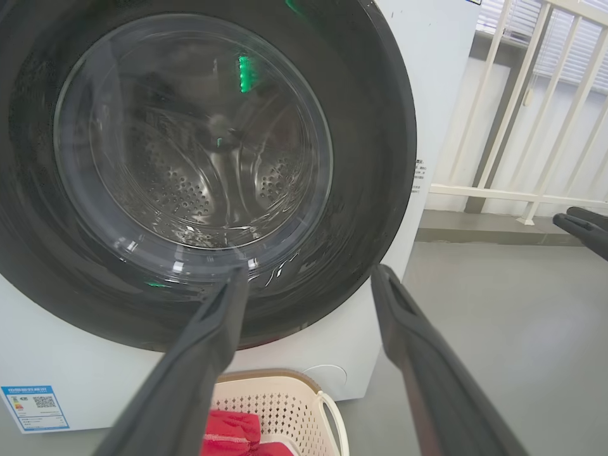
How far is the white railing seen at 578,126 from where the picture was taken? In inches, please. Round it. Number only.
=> 62
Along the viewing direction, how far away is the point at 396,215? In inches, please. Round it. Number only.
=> 15
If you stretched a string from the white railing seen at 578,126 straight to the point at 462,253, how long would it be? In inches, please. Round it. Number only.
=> 41
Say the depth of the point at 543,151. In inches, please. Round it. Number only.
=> 64
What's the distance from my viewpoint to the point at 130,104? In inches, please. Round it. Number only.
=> 14
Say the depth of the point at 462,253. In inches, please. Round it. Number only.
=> 54
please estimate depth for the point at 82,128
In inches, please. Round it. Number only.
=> 14
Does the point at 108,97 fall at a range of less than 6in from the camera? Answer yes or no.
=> no
